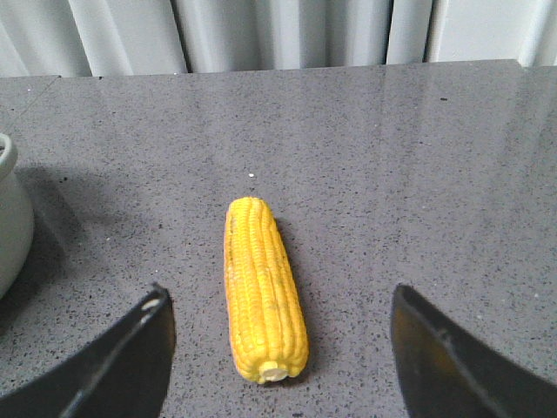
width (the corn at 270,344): 4.8 cm.
